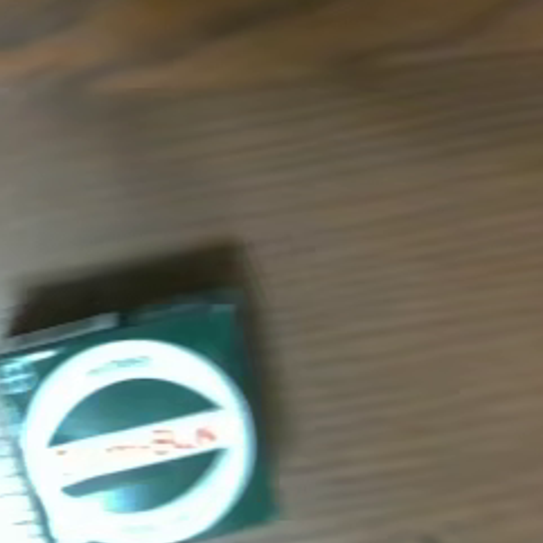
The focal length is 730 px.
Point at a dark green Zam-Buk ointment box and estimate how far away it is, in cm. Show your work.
Position in the image: (122, 384)
Opposite edges: (22, 459), (260, 399)
Span in pixels = √((260 − 22)² + (459 − 399)²) = 245 px
Physical span ≈ 6.2 cm
Distance = focal length × physical span / span in pixels = 730 × 6.2 / 245 = 18.5 cm
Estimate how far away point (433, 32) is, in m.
0.19
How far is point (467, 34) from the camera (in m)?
0.19
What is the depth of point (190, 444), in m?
0.18
